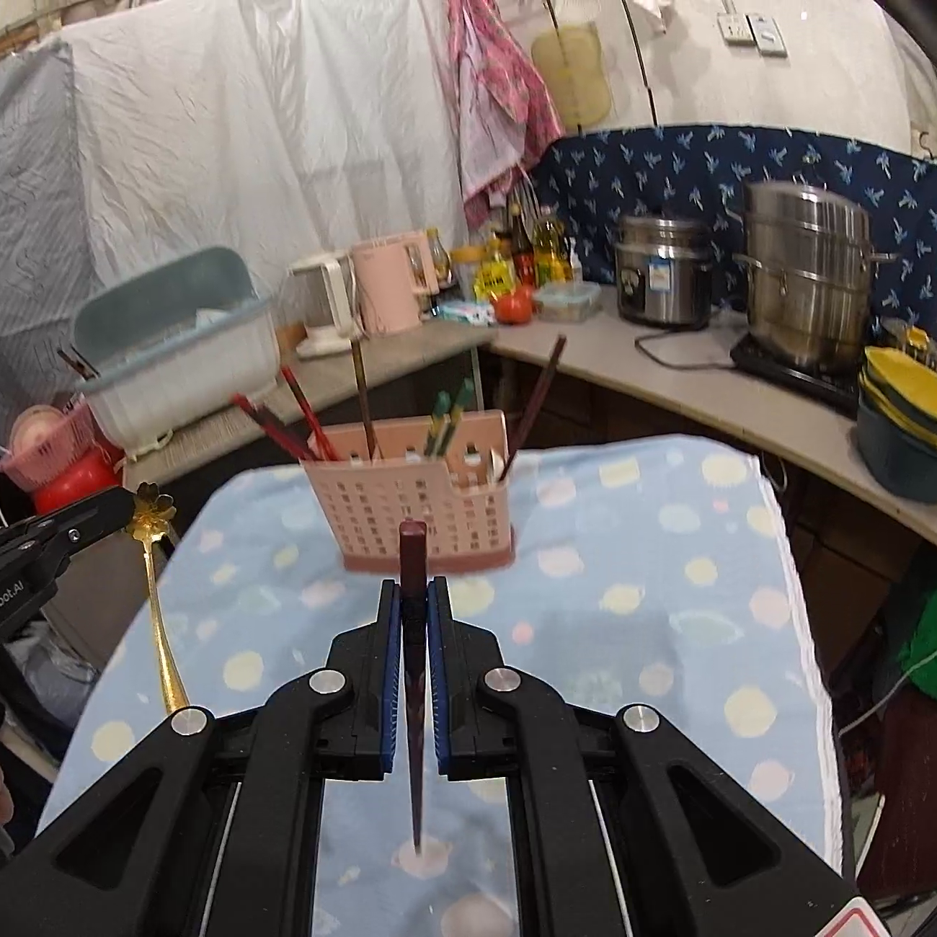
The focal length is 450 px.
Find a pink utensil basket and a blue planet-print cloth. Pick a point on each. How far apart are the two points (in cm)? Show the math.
Pink utensil basket: at (367, 499), depth ≈ 41.2 cm
Blue planet-print cloth: at (651, 584), depth ≈ 37.2 cm
Difference in the image plane ≈ 27.7 cm
Depth difference = 41.2 - 37.2 = 4.0 cm
Straight-line distance = √(difference in the image plane² + depth difference²) = √(27.7² + 4.0²) = 28.0 cm
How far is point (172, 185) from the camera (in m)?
0.723
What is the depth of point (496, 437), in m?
0.412
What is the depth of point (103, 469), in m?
0.755
